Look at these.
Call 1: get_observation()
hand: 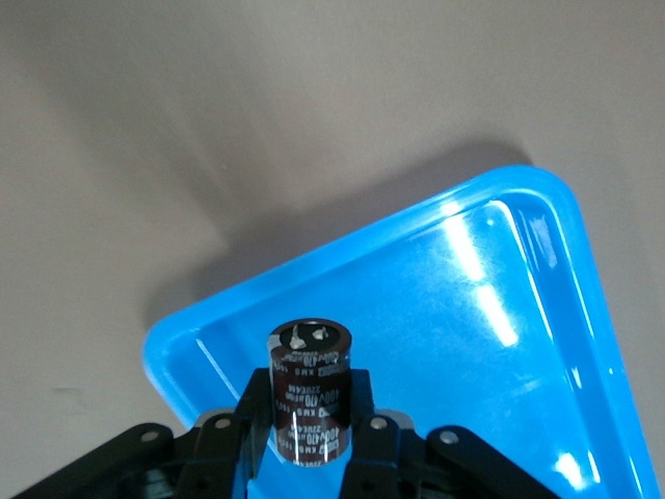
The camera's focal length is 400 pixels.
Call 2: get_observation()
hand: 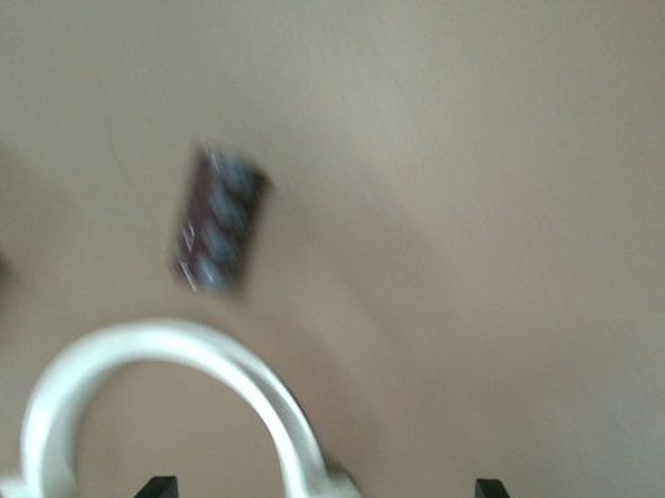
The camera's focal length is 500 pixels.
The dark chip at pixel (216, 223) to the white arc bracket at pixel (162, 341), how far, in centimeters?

7.3 centimeters

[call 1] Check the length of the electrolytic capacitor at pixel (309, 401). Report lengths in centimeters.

5.2 centimeters

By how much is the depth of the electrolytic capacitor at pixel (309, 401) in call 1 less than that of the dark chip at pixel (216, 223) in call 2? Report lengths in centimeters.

9.3 centimeters

